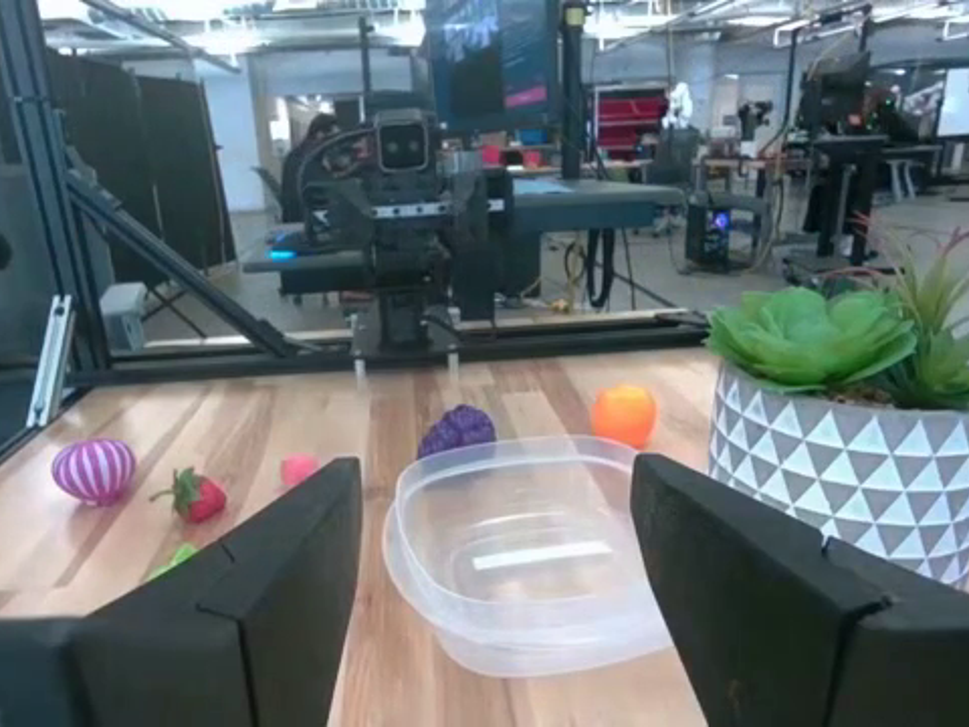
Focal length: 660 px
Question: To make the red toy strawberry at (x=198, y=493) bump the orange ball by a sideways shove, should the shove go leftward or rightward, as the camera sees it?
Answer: rightward

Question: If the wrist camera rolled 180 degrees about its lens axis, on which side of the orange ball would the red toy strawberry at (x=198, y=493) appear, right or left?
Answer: right

